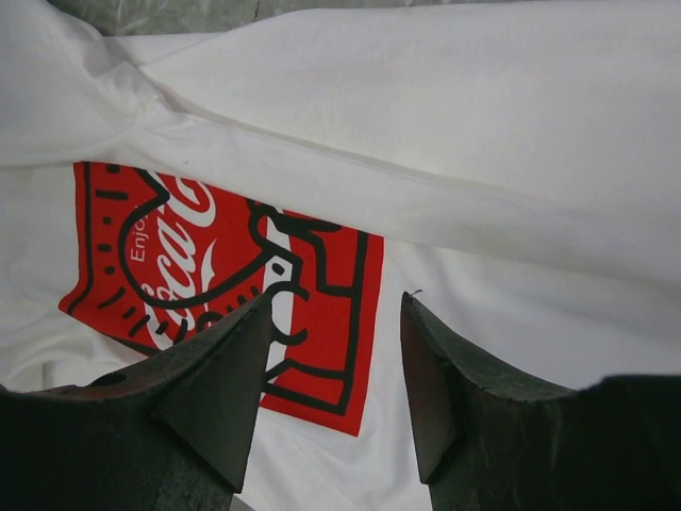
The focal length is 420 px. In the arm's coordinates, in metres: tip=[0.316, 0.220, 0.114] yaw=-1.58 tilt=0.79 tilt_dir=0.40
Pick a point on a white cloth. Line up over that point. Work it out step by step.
White cloth: pixel (500, 138)
Going straight down, the gripper lands at: (407, 258)
Offset right in the image ≈ 0.047 m
Offset up in the image ≈ 0.065 m
Image right, in the arm's axes = (cos(yaw), sin(yaw)) = (cos(-1.58), sin(-1.58)) = (-0.009, -1.000)
Image up, in the arm's axes = (-sin(yaw), cos(yaw)) = (1.000, -0.009)
Move = offset right × image right + offset up × image up = 0.047 × (-0.009, -1.000) + 0.065 × (1.000, -0.009) = (0.065, -0.048) m
New position = tip + move = (0.316, 0.220) + (0.065, -0.048) = (0.381, 0.172) m
Length of the move = √(0.065² + (-0.048)²) = 0.081 m
Already lined up (within 0.02 m)? 0.081 ≥ 0.02, so no
